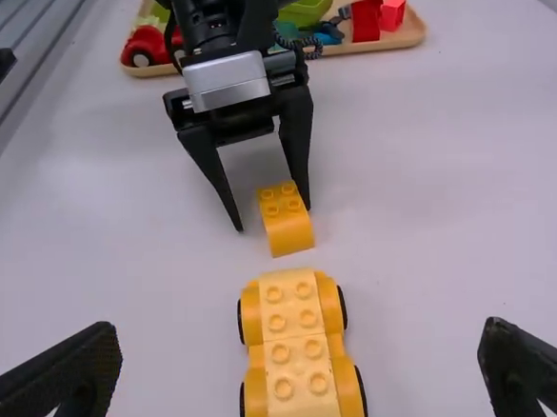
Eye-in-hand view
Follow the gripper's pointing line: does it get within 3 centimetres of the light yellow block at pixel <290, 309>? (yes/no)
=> no
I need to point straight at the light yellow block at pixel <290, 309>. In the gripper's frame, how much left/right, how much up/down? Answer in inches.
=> Move the gripper 0.1 inches left and 2.5 inches down.
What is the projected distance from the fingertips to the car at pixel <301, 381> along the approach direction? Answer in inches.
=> 2.0 inches ahead.
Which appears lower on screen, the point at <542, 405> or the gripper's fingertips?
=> The point at <542, 405> is lower in the photo.
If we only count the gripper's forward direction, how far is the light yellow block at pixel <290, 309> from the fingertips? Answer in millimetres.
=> That'd be 82 millimetres.
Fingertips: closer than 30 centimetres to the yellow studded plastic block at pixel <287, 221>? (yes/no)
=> yes
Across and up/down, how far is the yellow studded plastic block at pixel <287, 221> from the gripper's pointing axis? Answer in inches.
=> Shift 0.3 inches left and 2.0 inches down.
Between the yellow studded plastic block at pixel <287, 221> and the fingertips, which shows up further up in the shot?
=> In the shot, the yellow studded plastic block at pixel <287, 221> appears further up.
